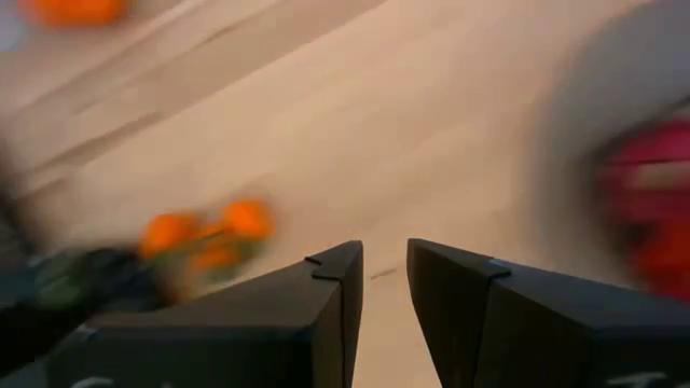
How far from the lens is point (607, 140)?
0.342 meters

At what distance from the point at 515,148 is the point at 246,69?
0.888 feet

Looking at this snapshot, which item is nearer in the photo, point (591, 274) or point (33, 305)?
point (33, 305)

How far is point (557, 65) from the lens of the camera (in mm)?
338

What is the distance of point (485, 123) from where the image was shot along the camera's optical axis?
0.338 m

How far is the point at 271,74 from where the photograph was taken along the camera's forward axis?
13.01 inches

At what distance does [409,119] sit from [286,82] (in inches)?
4.82

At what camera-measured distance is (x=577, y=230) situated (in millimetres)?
345

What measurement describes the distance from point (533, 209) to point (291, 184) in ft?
0.781

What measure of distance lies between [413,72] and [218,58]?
0.186 m

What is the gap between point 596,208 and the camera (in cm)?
34.5

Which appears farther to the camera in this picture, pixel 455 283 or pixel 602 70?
pixel 602 70

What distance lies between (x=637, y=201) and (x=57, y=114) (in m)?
0.552

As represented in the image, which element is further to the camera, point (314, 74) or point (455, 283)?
point (314, 74)

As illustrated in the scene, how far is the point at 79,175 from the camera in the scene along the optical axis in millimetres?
327

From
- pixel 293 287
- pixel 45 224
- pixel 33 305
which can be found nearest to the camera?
pixel 293 287

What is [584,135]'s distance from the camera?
340 mm

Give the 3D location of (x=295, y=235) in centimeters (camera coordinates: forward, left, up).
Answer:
(33.6, 5.0, -3.7)

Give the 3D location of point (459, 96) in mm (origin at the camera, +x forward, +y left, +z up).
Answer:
(337, -108, 97)

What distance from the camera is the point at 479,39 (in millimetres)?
335

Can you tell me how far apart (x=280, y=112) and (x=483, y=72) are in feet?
0.654

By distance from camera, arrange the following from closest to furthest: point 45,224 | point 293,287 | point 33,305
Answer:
point 293,287
point 33,305
point 45,224

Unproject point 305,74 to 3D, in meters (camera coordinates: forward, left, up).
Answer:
(0.331, 0.040, 0.116)
